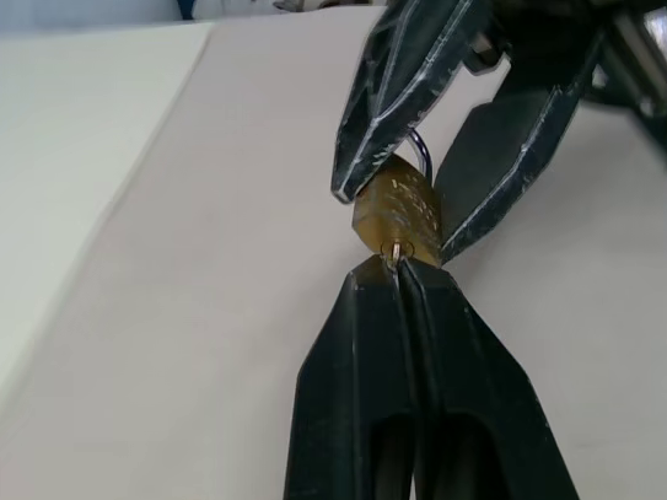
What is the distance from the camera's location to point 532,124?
11.0cm

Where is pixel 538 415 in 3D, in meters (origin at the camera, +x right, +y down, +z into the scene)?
(0.026, 0.021, 0.061)

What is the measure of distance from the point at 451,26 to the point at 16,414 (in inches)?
9.18

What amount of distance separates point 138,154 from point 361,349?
1.096 ft

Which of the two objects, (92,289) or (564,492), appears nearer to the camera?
(564,492)

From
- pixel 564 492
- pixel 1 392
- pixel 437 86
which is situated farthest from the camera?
pixel 1 392

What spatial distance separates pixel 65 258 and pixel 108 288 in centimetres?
3.9

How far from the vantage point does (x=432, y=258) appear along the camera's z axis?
0.098 m

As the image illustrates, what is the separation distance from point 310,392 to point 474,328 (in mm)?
25

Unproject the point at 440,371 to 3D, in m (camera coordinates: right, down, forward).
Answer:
(0.014, 0.016, 0.064)

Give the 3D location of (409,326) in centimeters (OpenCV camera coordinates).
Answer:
(1.2, 1.2, 7.3)

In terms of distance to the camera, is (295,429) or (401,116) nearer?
(295,429)

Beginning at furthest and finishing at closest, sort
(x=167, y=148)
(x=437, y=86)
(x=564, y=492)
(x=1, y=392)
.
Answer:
(x=167, y=148) → (x=1, y=392) → (x=437, y=86) → (x=564, y=492)

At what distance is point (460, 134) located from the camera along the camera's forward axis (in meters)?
0.123

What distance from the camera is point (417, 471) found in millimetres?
66

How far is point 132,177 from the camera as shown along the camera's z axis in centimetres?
33.6

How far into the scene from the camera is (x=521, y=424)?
6.0cm

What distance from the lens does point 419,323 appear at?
71 millimetres

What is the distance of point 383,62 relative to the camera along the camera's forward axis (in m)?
0.093

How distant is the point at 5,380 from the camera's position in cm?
22.6

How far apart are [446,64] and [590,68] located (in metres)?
0.046

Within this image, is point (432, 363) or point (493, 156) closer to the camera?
point (432, 363)
